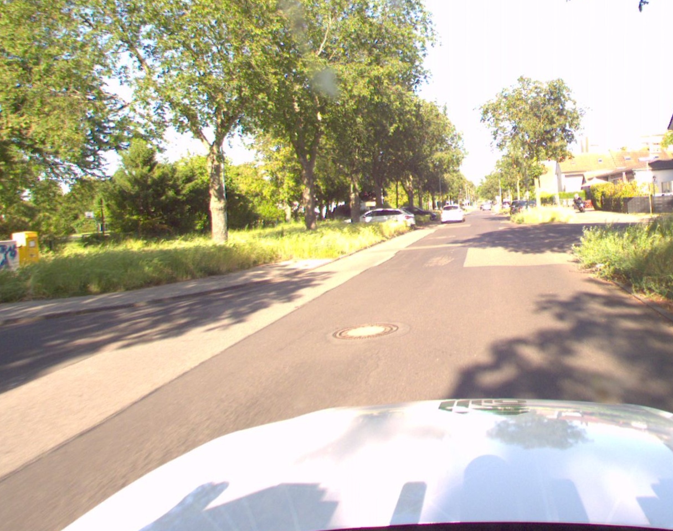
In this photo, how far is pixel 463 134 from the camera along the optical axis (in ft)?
176

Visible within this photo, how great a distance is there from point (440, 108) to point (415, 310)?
36.5 metres

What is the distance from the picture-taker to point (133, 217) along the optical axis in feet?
101

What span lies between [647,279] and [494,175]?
214 ft

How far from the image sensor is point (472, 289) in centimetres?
908

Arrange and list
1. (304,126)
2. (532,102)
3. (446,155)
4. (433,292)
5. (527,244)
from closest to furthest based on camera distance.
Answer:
(433,292) → (527,244) → (304,126) → (532,102) → (446,155)

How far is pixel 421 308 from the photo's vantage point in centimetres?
776

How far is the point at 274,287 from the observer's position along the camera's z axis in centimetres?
1183

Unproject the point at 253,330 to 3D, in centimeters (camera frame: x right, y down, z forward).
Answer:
(-96, 80, 762)

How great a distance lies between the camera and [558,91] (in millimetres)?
29451

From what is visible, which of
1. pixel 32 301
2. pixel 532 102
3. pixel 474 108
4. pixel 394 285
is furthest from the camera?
pixel 474 108

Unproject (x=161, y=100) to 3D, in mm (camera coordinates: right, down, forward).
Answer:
(-4265, -4239, 14946)

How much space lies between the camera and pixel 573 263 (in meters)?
11.7

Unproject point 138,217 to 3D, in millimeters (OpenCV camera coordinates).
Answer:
(-9566, -2600, 30917)

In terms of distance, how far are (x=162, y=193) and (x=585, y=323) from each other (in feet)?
94.2

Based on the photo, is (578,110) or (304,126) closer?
(304,126)

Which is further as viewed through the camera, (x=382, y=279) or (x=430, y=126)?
(x=430, y=126)

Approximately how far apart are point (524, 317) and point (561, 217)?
24.4 meters

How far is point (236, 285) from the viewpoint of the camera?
12991 millimetres

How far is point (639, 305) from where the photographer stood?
680 cm

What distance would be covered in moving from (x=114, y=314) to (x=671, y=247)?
372 inches

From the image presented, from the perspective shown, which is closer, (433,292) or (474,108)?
(433,292)

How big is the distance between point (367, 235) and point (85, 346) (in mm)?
16475
